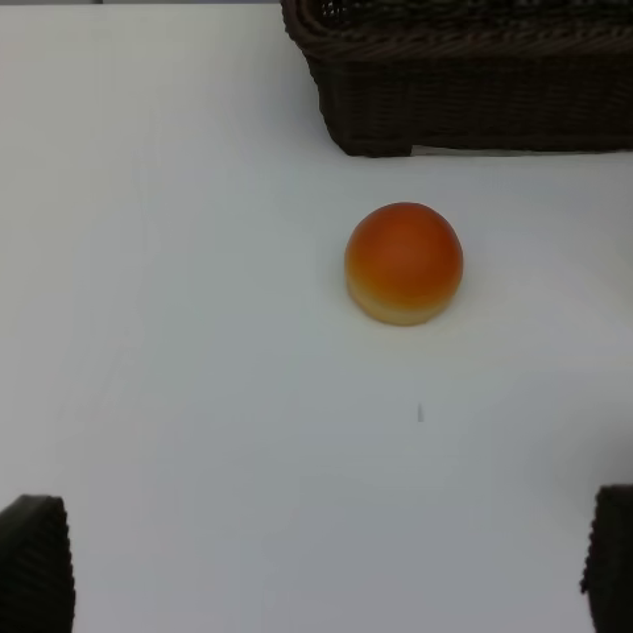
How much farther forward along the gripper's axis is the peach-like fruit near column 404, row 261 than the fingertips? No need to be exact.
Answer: 30 centimeters
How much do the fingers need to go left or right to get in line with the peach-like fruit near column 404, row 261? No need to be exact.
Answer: 5 centimeters right
